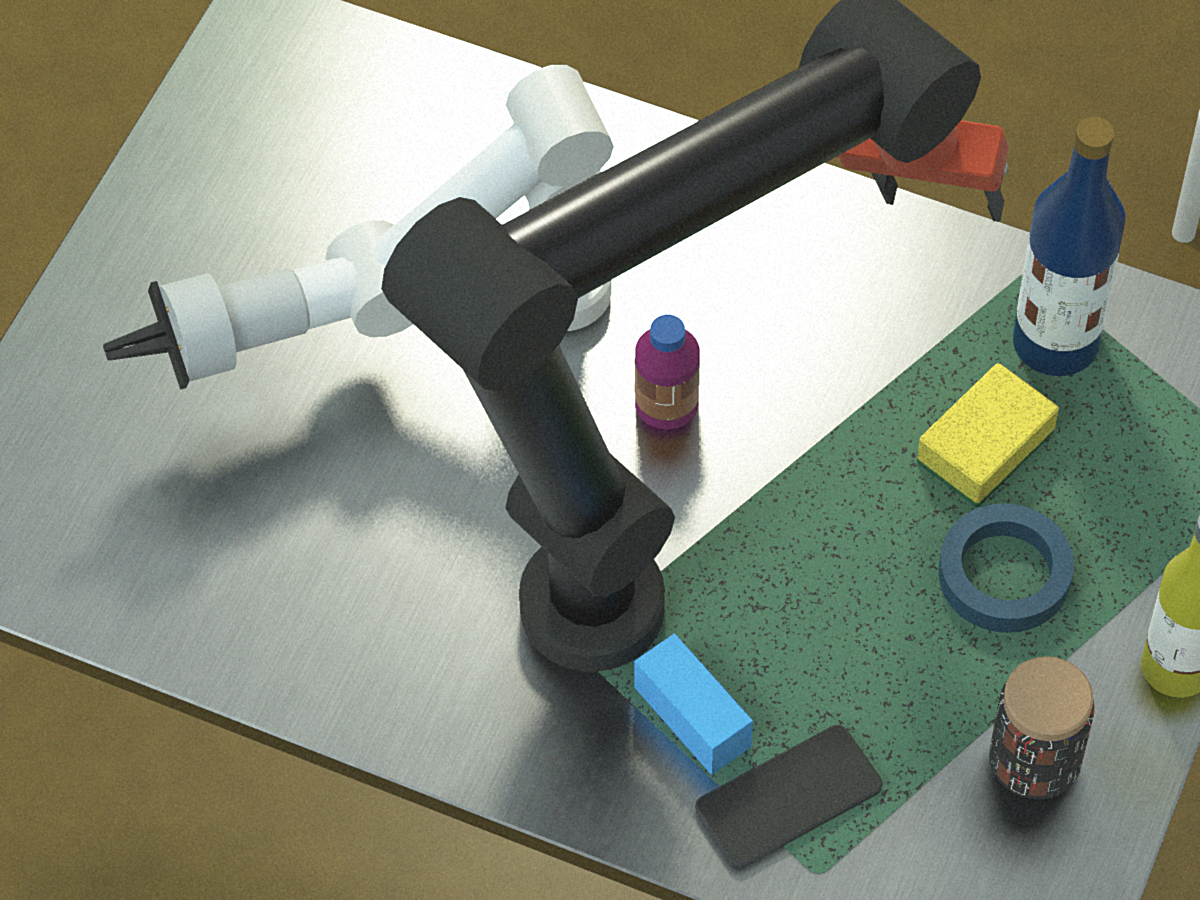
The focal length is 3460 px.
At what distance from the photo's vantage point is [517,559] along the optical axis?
291.3cm

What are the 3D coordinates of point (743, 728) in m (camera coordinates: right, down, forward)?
(0.115, 0.223, 2.775)

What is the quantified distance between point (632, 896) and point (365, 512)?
925 mm

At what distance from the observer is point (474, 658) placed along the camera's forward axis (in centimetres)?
286.4

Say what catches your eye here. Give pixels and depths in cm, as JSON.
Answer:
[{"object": "block", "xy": [693, 704], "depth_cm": 278.5}]

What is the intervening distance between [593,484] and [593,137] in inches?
13.33

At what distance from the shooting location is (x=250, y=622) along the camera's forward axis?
113.52 inches

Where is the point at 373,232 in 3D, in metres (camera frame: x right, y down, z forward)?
(-0.191, -0.183, 2.920)

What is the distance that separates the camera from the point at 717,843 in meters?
2.768

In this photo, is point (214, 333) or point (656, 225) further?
point (214, 333)

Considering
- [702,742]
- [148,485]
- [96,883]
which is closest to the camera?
[702,742]

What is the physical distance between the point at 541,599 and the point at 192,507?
32.1 centimetres

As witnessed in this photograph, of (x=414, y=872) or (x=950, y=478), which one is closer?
(x=950, y=478)

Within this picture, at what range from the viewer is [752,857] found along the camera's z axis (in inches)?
108.53

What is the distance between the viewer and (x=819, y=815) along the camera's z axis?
277.5cm

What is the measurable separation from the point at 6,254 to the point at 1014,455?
166.2 cm

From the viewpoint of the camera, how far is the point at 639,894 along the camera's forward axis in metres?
3.726

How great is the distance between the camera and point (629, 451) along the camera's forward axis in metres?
2.968
